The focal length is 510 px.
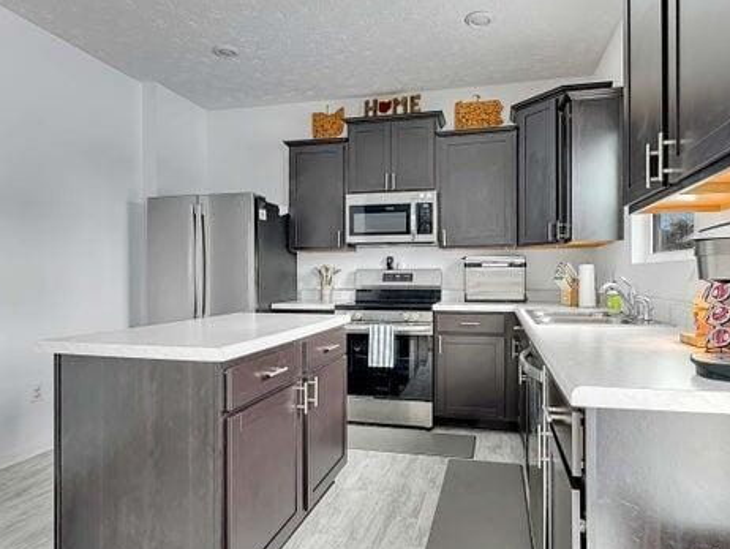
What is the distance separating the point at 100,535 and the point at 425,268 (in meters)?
3.29

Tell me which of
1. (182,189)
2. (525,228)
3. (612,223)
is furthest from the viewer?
(182,189)

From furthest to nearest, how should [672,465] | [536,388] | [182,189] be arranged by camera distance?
1. [182,189]
2. [536,388]
3. [672,465]

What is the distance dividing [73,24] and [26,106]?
23.9 inches

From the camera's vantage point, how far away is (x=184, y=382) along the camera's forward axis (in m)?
1.59

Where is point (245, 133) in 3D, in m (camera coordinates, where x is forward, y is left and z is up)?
(5.04, 1.15, 1.36)

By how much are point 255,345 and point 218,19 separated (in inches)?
96.1

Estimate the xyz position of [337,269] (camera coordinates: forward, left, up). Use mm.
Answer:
(4696, 248, 39)

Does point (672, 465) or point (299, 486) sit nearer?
point (672, 465)

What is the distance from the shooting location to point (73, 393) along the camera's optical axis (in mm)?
1673

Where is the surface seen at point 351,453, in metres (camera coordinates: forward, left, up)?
(3.25, 0.08, -1.15)

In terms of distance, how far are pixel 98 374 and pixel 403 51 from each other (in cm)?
300

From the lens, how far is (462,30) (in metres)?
3.37

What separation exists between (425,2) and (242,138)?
257 cm

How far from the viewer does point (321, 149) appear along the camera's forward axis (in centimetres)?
440

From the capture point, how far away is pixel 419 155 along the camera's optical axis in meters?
4.13

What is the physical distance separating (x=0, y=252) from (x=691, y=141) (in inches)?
140

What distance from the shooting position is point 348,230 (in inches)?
170

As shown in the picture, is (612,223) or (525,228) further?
(525,228)

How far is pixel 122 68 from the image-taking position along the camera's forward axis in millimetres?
4088

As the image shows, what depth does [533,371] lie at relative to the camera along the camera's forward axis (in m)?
2.06

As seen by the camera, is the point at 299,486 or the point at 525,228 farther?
the point at 525,228

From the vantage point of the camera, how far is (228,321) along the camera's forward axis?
2.40m
